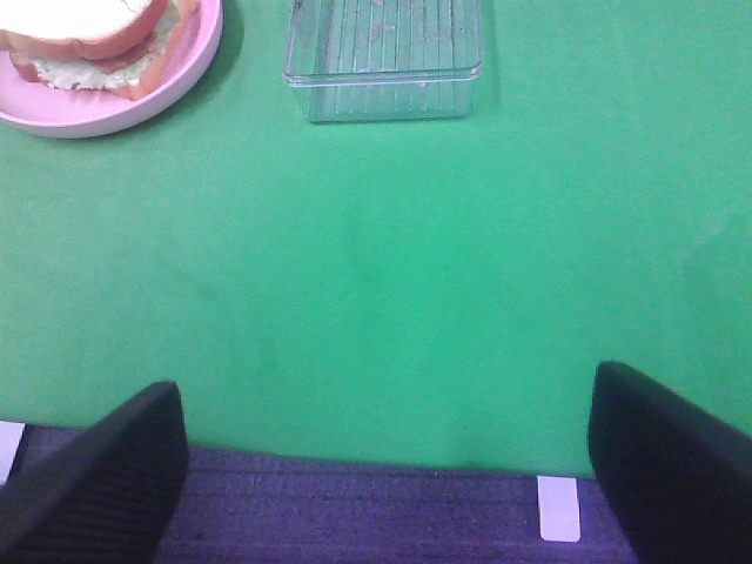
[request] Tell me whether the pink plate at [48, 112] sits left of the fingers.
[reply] Yes.
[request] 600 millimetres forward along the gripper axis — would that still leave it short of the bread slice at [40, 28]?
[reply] No.
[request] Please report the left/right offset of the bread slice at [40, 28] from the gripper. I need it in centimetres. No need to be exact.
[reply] 23 centimetres to the left.
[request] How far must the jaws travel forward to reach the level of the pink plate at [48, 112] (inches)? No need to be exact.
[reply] Roughly 14 inches.
